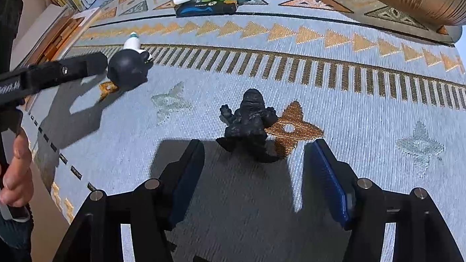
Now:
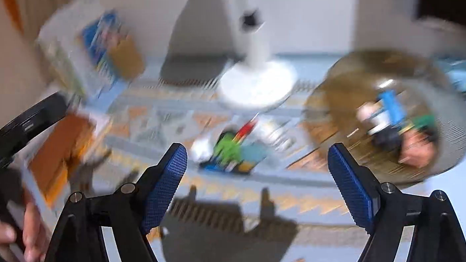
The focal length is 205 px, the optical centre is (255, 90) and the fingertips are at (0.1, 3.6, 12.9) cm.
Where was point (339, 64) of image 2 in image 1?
out of view
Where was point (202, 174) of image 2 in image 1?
[180, 17]
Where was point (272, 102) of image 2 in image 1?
out of view
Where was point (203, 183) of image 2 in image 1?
[180, 24]
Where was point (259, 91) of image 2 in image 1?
out of view
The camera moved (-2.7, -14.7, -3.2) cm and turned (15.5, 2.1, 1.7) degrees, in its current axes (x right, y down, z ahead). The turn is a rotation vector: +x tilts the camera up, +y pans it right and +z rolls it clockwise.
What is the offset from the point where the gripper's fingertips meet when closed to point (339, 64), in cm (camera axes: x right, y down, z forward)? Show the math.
Match in image 1: out of view, so can't triangulate
Depth by eye ≈ 32.9 cm
Right of the camera ≈ 14.5 cm
Down from the camera ≈ -4.5 cm
Offset = (right, down, depth) − fingertips = (14.5, -4.5, 32.9) − (0.1, 3.6, 12.9) = (14.4, -8.1, 20.0) cm
Between the fingers? no
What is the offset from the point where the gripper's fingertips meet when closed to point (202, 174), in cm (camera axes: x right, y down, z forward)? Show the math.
Match in image 1: (180, 17)
Lens distortion: too large to triangulate
Depth by eye ≈ 28.2 cm
Right of the camera ≈ -8.0 cm
Down from the camera ≈ 12.6 cm
Offset = (right, down, depth) − fingertips = (-8.0, 12.6, 28.2) − (0.1, 3.6, 12.9) = (-8.1, 9.0, 15.3) cm
Between the fingers? no
